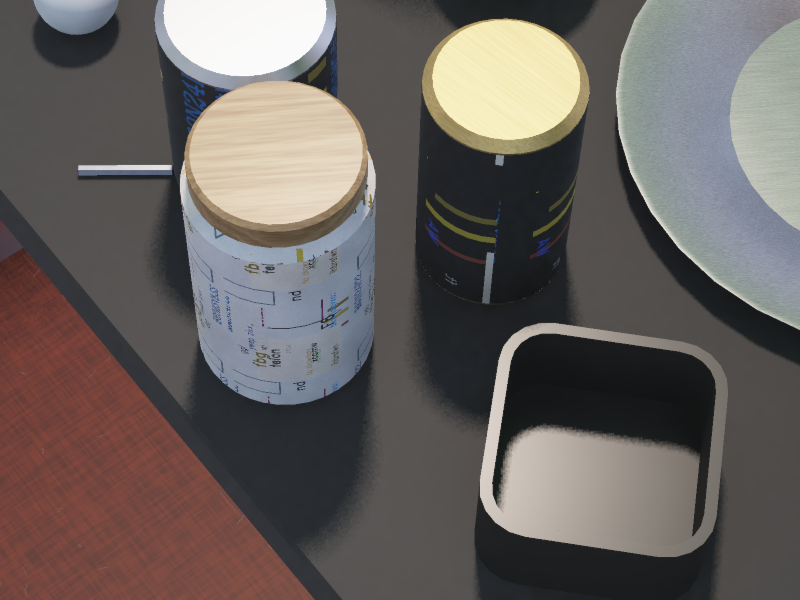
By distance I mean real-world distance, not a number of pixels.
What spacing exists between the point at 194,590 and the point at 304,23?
95.6 cm

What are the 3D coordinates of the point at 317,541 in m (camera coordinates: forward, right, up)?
(0.878, -0.034, -0.098)

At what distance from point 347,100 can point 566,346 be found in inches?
7.07

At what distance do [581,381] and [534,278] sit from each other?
50 millimetres

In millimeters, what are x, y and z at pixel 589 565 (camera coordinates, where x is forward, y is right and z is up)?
(843, 74, -104)

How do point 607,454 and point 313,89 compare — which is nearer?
point 313,89

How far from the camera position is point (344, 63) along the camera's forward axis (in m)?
1.00

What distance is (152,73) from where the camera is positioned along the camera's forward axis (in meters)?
1.00

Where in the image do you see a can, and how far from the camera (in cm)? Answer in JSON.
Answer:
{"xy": [498, 158], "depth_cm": 83.6}

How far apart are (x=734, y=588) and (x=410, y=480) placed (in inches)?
5.46

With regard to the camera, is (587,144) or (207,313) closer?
(207,313)

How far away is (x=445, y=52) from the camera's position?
853 millimetres

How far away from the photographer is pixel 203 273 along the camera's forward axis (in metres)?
0.84

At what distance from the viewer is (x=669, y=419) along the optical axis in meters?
0.91

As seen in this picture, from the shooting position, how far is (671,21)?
999mm

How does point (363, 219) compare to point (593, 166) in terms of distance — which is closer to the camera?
point (363, 219)

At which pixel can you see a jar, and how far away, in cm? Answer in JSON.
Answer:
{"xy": [281, 240], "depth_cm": 79.8}

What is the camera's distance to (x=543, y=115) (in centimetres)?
83.8

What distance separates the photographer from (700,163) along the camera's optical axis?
96.4cm
